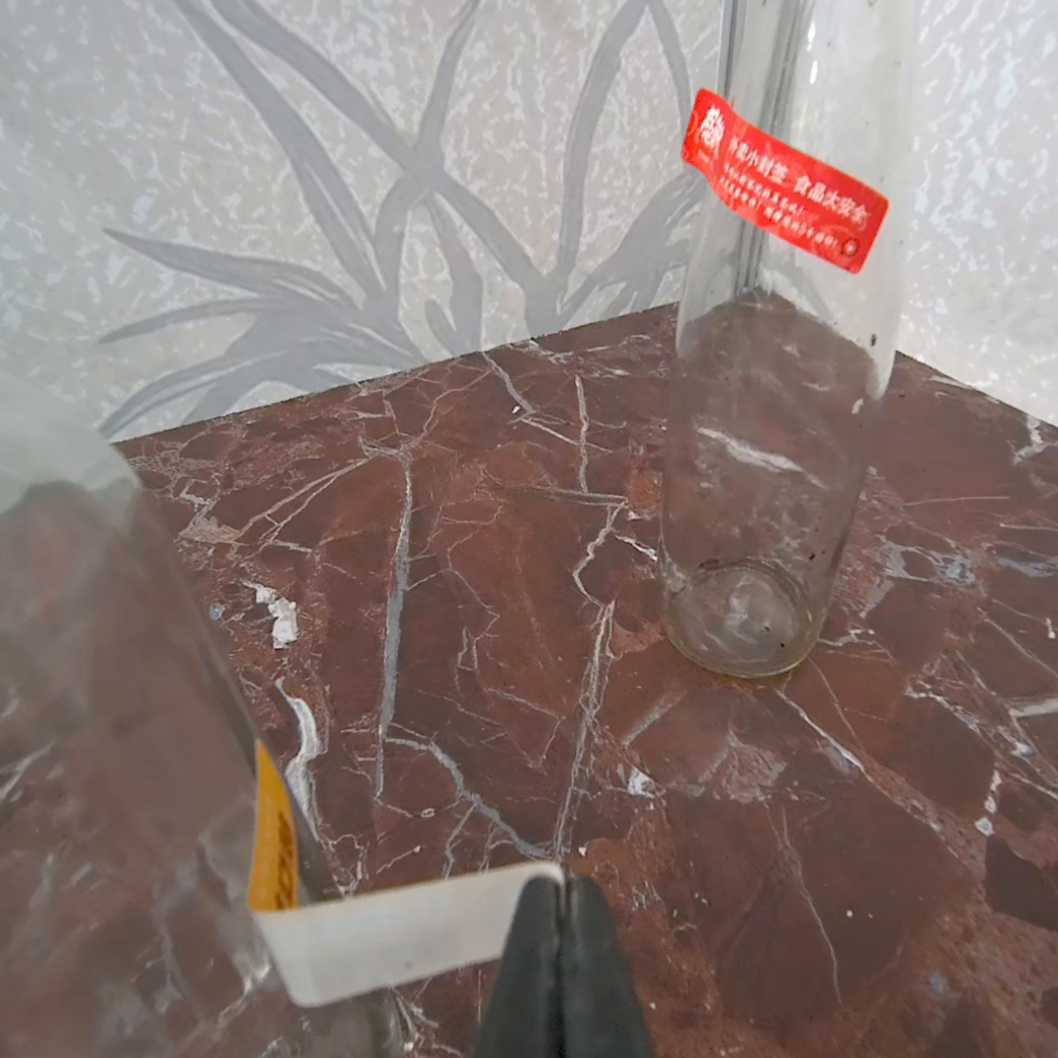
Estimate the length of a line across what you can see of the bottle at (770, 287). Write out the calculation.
Actual size ≈ 6.5 cm
Edge pixels: (685, 282), (899, 295)
Size in pixels = √((899 − 685)² + (295 − 282)²) = 214 px
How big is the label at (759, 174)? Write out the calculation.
Actual size ≈ 6.9 cm
Edge pixels: (687, 131), (872, 243)
Size in pixels = √((872 − 687)² + (243 − 131)²) = 216 px
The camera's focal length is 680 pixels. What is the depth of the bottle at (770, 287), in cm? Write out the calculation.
Depth = focal length × actual size / size in pixels = 680 × 6.5 / 214 = 20.7 cm
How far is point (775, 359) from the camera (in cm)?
21.4
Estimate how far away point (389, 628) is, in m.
0.323
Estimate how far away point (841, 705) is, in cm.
28.0
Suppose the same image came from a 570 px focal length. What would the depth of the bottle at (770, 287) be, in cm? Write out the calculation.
Depth = focal length × actual size / size in pixels = 570 × 6.5 / 214 = 17.3 cm
